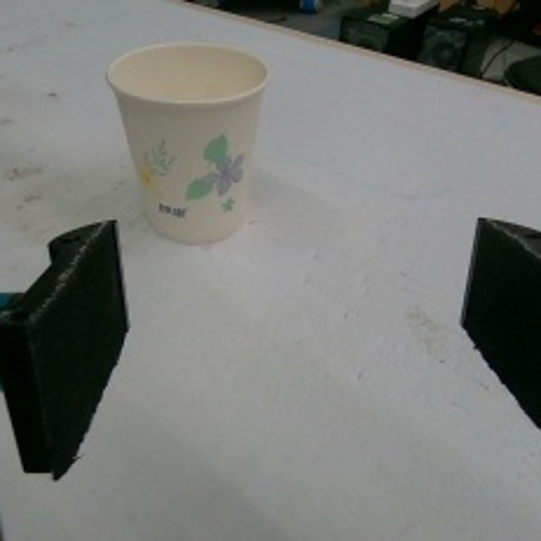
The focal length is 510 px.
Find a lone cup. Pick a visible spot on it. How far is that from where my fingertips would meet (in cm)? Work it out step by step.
Where the fingertips would meet: at (295, 310), depth ≈ 11.2 cm
Lone cup: at (190, 141), depth ≈ 21.9 cm
Ahead = object depth - fingertip depth = 21.9 - 11.2 = 10.7 cm
Right of the fingertips ≈ -3.6 cm
Down from the fingertips ≈ -6.6 cm
Straight-line distance = √(ahead² + right² + down²) = √(10.7² + (-3.6)² + (-6.6)²) = 13.1 cm
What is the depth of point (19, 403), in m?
0.074
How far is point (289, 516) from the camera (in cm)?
16.5
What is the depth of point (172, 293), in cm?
23.7
